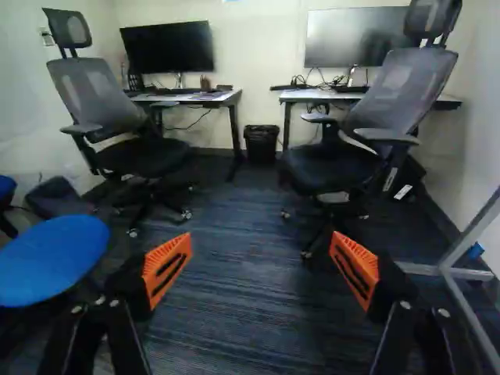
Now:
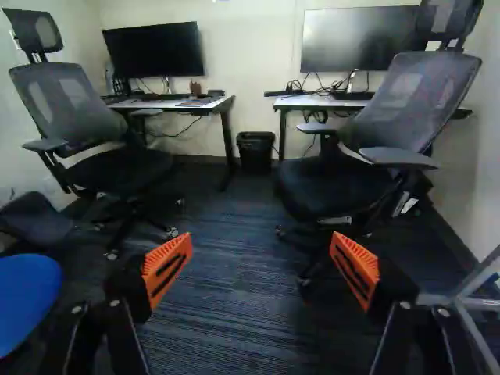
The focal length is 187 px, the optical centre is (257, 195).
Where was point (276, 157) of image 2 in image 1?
[280, 149]
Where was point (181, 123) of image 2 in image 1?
[191, 116]
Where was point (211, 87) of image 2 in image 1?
[220, 83]
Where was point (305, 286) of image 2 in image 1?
[308, 258]
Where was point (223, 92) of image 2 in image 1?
[231, 87]
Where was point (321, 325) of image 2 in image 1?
[321, 289]
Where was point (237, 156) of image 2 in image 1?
[244, 148]
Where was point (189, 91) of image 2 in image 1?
[199, 86]
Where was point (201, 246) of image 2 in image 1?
[212, 226]
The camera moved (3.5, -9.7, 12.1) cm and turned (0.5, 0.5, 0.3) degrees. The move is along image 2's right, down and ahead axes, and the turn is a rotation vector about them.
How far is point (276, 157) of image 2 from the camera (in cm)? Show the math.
Same point in image 1: (280, 149)
Lens distortion: small
Corrected for the turn = (280, 149) rotated by (-0.5, -0.5, -0.3) degrees = (278, 151)
Parallax in y = 151 − 157 = -6 px, too small to triangulate
Estimated depth ≈ 203.1 cm
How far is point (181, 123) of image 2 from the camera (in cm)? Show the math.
Same point in image 1: (191, 116)
Lens distortion: small
Corrected for the turn = (191, 116) rotated by (-0.5, -0.5, -0.3) degrees = (189, 118)
Parallax in x = 189 − 181 = 8 px, too small to triangulate
Estimated depth ≈ 203.0 cm
